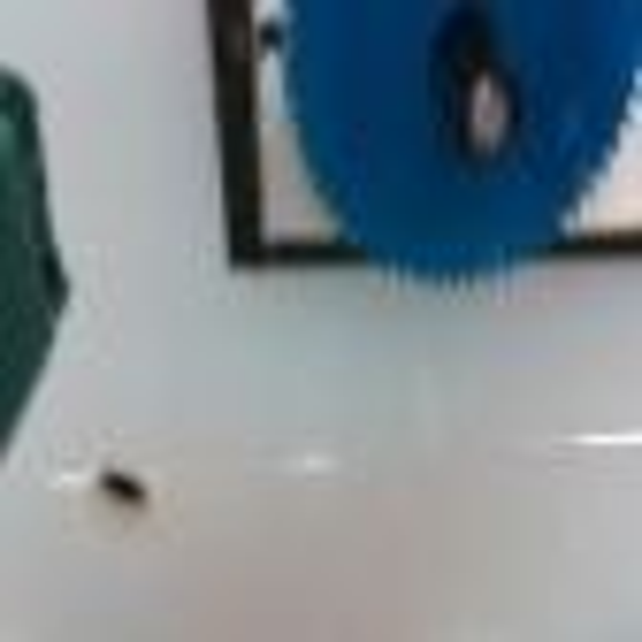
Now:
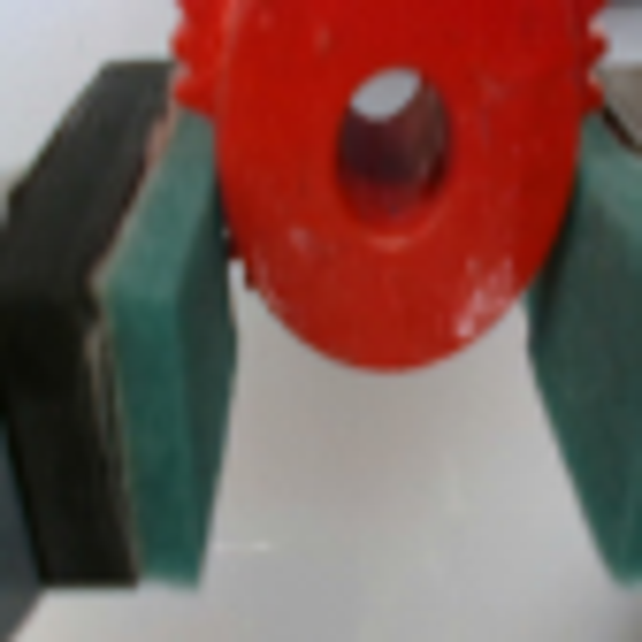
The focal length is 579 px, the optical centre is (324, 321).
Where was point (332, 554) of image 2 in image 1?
[317, 573]
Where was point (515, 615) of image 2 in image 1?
out of view
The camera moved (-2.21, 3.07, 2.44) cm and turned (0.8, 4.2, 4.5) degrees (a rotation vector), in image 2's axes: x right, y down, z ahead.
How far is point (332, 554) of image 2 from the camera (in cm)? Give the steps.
Match in image 1: (317, 573)
Lens distortion: too large to triangulate
Depth ≈ 32.8 cm
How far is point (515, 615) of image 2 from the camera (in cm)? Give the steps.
Match in image 1: out of view, so can't triangulate
Depth ≈ 35.5 cm
